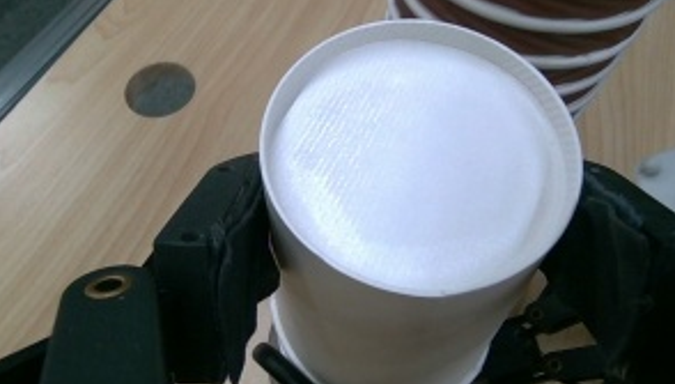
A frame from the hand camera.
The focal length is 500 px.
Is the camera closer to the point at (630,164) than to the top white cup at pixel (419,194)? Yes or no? no
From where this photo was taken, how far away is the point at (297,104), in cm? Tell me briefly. Close to 9.1 centimeters.
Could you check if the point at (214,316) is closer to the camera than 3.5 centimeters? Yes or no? no
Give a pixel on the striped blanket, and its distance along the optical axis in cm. I'd need a view that shows the striped blanket, and this one doesn't.
